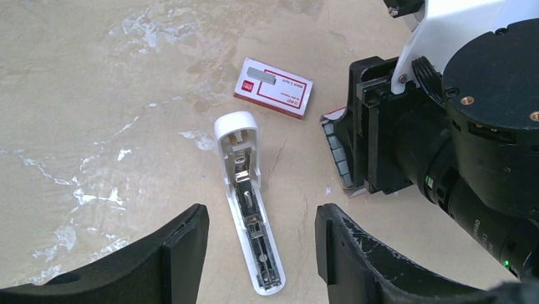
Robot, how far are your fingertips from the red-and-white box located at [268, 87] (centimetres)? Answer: 20.7cm
